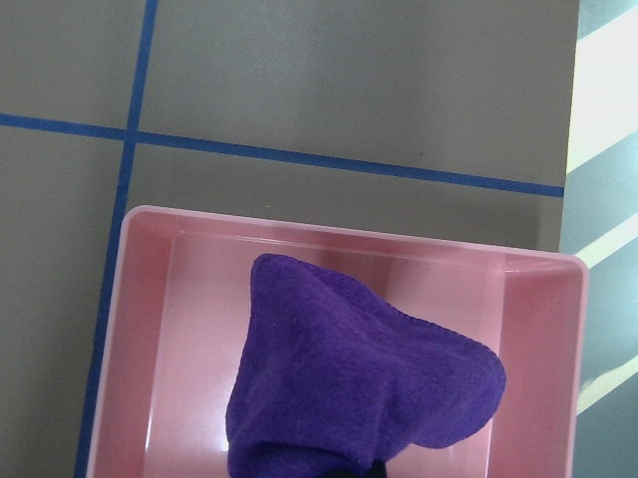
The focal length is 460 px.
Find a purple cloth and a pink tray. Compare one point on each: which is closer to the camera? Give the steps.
Purple cloth: at (359, 378), depth ≈ 16.4 cm
Pink tray: at (151, 330), depth ≈ 37.4 cm
Compare the depths: 16.4 < 37.4
Closer: purple cloth
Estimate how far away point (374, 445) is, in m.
0.152
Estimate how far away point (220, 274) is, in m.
0.405
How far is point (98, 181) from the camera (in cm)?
40.5
